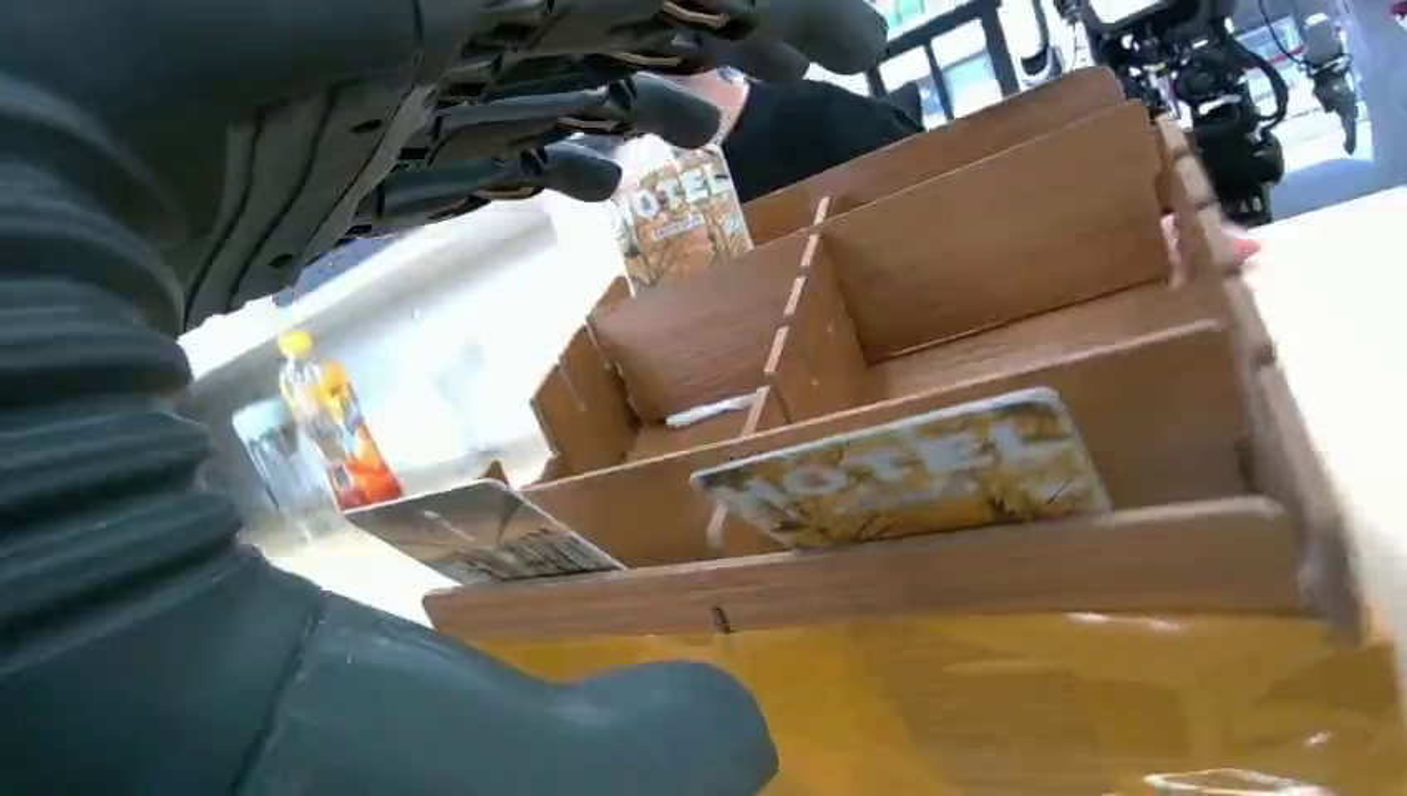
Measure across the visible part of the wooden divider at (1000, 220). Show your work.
Physical size: about 5.1 cm
Edge pixels: (979, 163), (1033, 311)
Size in pixels = sqrt((1033 - 979)^2 + (311 - 163)^2) = 158 px
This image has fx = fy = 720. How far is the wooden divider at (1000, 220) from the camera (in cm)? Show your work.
Depth = focal length * physical size / size in pixels = 720 * 5.1 / 158 = 23.2 cm
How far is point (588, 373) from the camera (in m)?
0.293
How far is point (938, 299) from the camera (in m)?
0.245
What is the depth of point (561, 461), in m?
0.274
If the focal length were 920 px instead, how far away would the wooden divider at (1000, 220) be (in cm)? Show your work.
Depth = focal length * physical size / size in pixels = 920 * 5.1 / 158 = 29.7 cm
